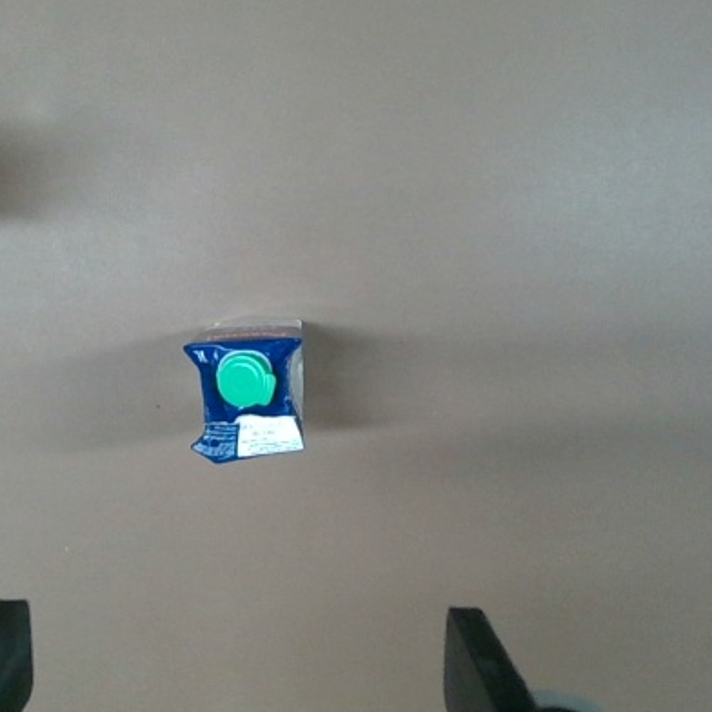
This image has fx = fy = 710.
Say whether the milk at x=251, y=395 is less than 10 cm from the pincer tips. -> no
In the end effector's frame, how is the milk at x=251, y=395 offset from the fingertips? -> 0.9 cm left, 3.2 cm up, 24.5 cm forward
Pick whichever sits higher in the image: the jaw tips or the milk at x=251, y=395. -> the milk at x=251, y=395
